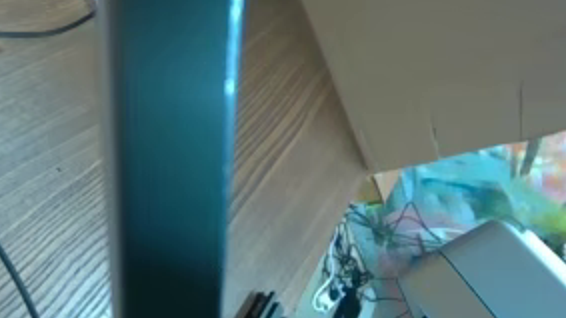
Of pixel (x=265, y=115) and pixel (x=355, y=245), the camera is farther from pixel (x=355, y=245).
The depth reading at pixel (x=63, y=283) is 0.469 meters.
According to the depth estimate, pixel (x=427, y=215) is 2.649 meters from the camera.
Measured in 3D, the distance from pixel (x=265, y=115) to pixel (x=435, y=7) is 0.276 meters.
